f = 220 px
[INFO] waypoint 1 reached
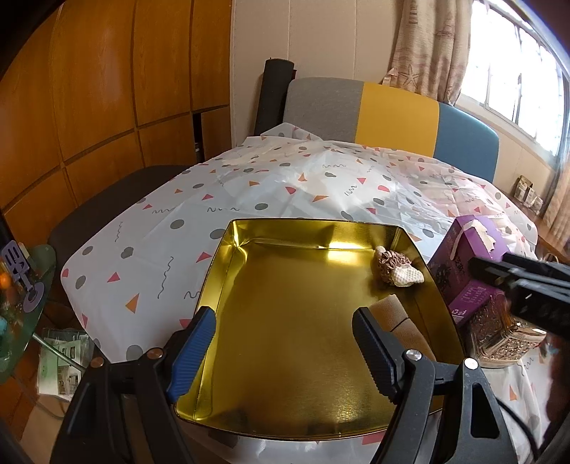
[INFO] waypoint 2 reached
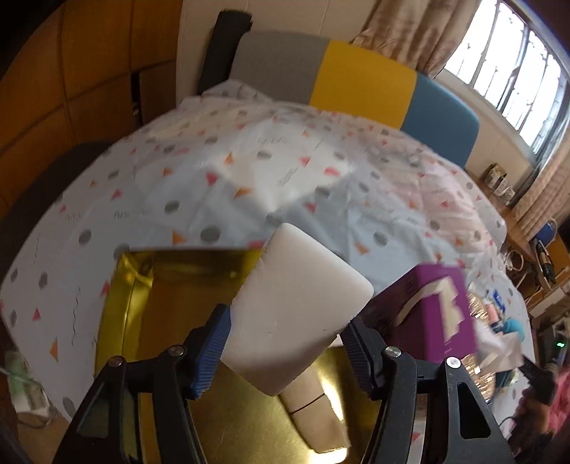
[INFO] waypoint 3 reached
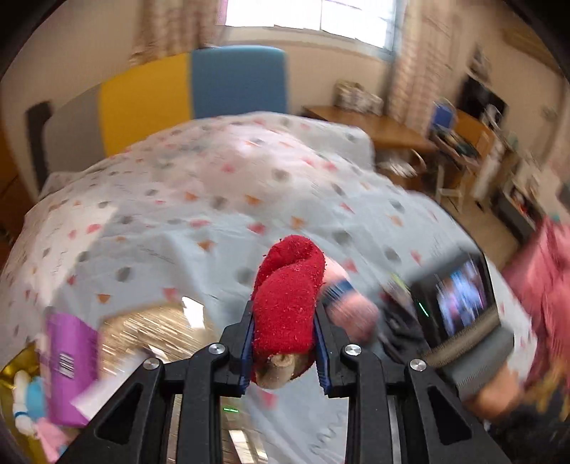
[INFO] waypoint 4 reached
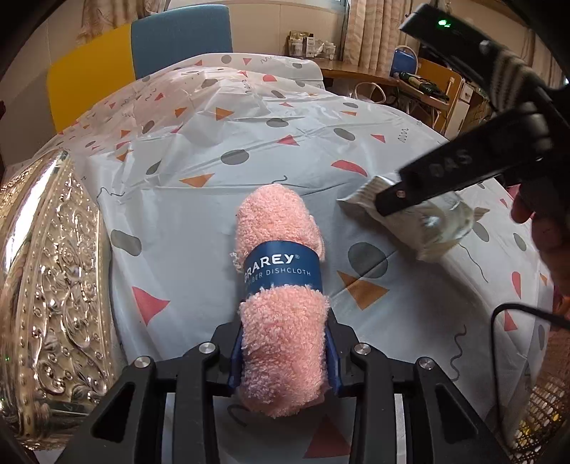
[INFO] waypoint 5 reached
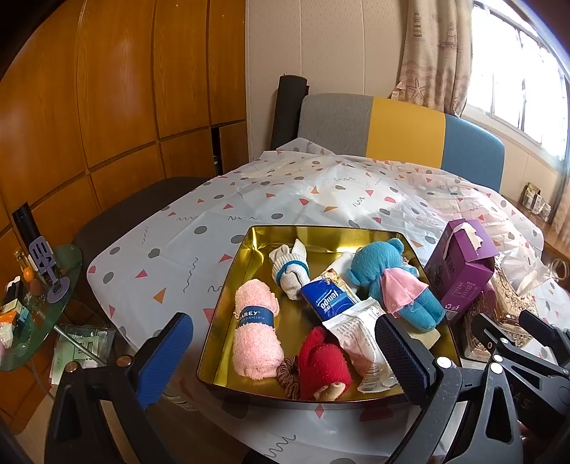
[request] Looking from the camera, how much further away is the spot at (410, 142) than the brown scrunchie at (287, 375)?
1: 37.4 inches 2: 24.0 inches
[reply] 2
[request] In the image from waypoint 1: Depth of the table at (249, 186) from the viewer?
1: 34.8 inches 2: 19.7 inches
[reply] 2
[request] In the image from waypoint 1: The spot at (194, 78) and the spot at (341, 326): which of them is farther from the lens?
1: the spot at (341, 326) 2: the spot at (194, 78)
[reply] 2
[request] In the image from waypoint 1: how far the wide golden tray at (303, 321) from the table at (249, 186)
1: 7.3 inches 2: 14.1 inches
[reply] 2
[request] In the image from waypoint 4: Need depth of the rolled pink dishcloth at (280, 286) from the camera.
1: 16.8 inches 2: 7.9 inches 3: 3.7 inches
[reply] 3
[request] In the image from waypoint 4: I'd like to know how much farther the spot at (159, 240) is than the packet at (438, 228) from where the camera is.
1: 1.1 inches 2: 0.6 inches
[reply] 1
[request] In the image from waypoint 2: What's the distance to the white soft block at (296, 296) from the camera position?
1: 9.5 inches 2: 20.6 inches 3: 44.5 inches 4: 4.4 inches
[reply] 4
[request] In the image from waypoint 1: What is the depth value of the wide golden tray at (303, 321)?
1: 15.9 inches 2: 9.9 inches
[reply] 2
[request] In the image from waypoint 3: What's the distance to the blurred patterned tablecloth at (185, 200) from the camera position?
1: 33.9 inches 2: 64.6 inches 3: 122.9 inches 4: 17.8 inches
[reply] 4
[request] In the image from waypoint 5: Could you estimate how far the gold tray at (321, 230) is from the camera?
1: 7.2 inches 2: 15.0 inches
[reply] 2
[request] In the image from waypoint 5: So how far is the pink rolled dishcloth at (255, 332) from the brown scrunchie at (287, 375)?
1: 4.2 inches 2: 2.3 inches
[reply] 2
